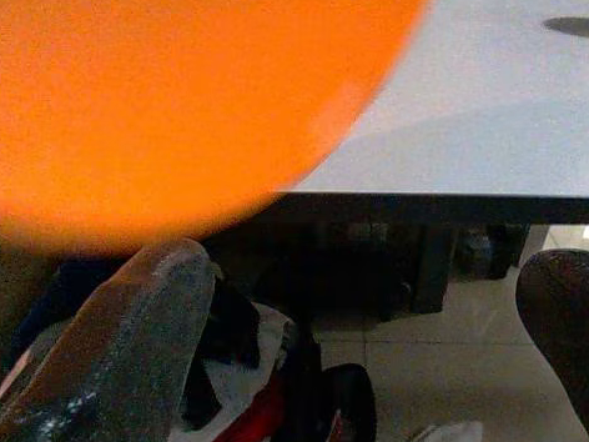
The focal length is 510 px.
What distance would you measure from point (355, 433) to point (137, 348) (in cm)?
77.2

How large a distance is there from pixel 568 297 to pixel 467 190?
0.140m

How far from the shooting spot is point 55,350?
2.64 inches

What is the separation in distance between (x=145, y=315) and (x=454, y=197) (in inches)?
6.73

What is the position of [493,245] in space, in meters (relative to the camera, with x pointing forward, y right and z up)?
(1.169, 0.473, -0.058)

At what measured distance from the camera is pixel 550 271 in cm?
8.9

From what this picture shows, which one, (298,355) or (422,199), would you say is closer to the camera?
(422,199)

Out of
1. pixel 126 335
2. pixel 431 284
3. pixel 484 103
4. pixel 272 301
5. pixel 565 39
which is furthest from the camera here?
pixel 431 284

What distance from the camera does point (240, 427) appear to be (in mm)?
705

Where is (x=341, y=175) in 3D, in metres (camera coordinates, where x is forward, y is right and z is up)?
(0.233, 0.022, 0.021)

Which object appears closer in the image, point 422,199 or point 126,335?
point 126,335

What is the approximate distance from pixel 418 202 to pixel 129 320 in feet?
0.551

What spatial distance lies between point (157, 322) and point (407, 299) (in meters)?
1.075

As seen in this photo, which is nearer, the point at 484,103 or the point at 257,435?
the point at 484,103

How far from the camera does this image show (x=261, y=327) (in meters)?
0.790

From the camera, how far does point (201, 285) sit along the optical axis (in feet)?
0.319

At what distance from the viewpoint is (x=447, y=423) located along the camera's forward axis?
0.873 meters

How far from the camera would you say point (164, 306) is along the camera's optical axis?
8.0 cm

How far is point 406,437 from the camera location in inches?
34.13

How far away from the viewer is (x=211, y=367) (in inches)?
28.18

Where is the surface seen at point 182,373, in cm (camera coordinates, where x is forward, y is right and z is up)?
(8.9, -1.9, -2.7)

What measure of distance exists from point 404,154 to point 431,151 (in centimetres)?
1.4

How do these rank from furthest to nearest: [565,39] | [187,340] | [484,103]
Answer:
1. [565,39]
2. [484,103]
3. [187,340]
